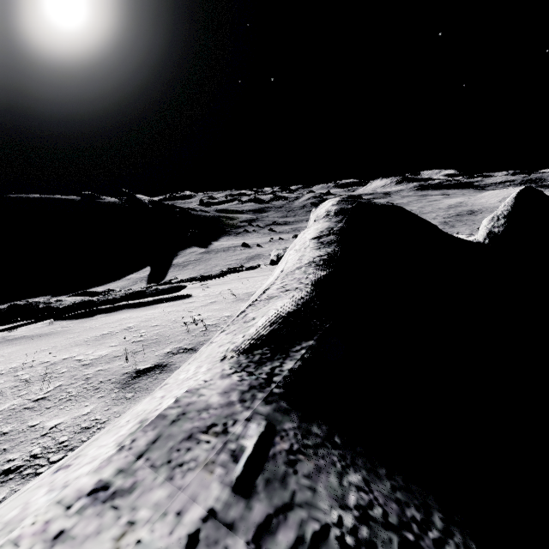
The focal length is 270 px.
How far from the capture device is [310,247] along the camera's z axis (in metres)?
3.21

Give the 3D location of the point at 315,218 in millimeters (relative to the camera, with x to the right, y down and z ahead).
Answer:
(681, -939, 4586)

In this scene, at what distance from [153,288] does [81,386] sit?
364 cm

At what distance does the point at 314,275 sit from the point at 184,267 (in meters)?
56.0

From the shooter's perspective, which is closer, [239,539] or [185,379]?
[239,539]

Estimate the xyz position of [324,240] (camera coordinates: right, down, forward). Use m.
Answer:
(0.61, -0.41, 3.33)

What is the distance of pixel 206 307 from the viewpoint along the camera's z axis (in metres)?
4.07

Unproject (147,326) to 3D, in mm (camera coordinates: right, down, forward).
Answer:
(-1561, 640, 3387)

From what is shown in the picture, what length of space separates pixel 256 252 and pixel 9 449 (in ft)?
190

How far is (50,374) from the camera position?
89.9 inches

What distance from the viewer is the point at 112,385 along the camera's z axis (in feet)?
6.56

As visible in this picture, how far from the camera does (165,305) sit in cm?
473

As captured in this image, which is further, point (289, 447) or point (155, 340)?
point (155, 340)

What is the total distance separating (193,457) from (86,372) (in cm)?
177

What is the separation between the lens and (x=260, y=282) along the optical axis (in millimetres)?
6531

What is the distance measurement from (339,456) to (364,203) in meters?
4.21

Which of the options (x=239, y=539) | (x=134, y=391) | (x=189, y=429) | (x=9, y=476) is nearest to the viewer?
(x=239, y=539)

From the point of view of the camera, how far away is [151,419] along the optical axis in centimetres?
120

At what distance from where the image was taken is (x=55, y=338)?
3340 millimetres

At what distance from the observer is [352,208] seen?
4340 mm

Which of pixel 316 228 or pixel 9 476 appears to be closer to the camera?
pixel 9 476

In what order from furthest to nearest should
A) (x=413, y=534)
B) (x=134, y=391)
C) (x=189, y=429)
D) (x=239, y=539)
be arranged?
1. (x=134, y=391)
2. (x=189, y=429)
3. (x=413, y=534)
4. (x=239, y=539)

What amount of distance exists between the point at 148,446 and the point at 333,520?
2.33ft
